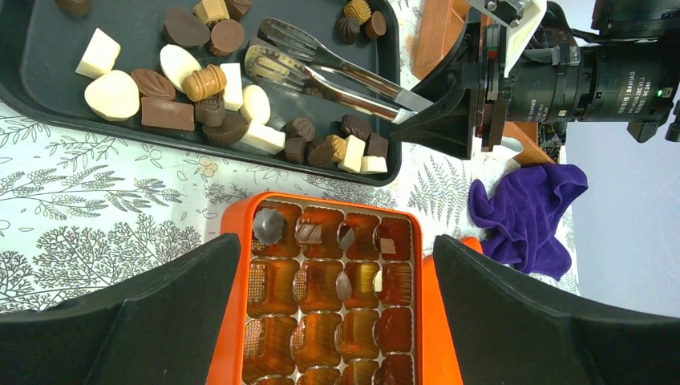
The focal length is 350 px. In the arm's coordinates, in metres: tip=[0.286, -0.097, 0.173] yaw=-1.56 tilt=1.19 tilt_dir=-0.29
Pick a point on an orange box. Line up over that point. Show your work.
Orange box: pixel (333, 216)
Going straight down, the gripper lands at: (216, 253)
Offset right in the picture ≈ 0.088 m
Offset up in the picture ≈ 0.034 m
Picture right, in the arm's axes = (cos(yaw), sin(yaw)) = (cos(-1.56), sin(-1.56)) = (0.011, -1.000)
Picture up, in the arm's axes = (-sin(yaw), cos(yaw)) = (1.000, 0.011)
Move = offset right × picture right + offset up × picture up = 0.088 × (0.011, -1.000) + 0.034 × (1.000, 0.011) = (0.035, -0.088) m
New position = tip + move = (0.286, -0.097) + (0.035, -0.088) = (0.321, -0.185) m
Distance to move = √(0.035² + (-0.088)²) = 0.095 m
Already lined up (within 0.02 m)? 0.095 ≥ 0.02, so no
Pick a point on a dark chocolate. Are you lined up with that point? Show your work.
Dark chocolate: pixel (185, 30)
Going straight down, the gripper lands at: (216, 253)
Offset right in the picture ≈ -0.046 m
Offset up in the picture ≈ 0.174 m
Picture right, in the arm's axes = (cos(yaw), sin(yaw)) = (cos(-1.56), sin(-1.56)) = (0.011, -1.000)
Picture up, in the arm's axes = (-sin(yaw), cos(yaw)) = (1.000, 0.011)
Move = offset right × picture right + offset up × picture up = -0.046 × (0.011, -1.000) + 0.174 × (1.000, 0.011) = (0.173, 0.048) m
New position = tip + move = (0.286, -0.097) + (0.173, 0.048) = (0.459, -0.049) m
Distance to move = √(0.173² + 0.048²) = 0.180 m
Lined up (within 0.02 m)? 0.180 ≥ 0.02, so no
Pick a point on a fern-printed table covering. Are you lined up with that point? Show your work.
Fern-printed table covering: pixel (114, 202)
Going straight down, the gripper lands at: (216, 253)
Offset right in the picture ≈ -0.075 m
Offset up in the picture ≈ 0.033 m
Picture right, in the arm's axes = (cos(yaw), sin(yaw)) = (cos(-1.56), sin(-1.56)) = (0.011, -1.000)
Picture up, in the arm's axes = (-sin(yaw), cos(yaw)) = (1.000, 0.011)
Move = offset right × picture right + offset up × picture up = -0.075 × (0.011, -1.000) + 0.033 × (1.000, 0.011) = (0.032, 0.075) m
New position = tip + move = (0.286, -0.097) + (0.032, 0.075) = (0.318, -0.022) m
Distance to move = √(0.032² + 0.075²) = 0.082 m
Lined up (within 0.02 m)? 0.082 ≥ 0.02, so no
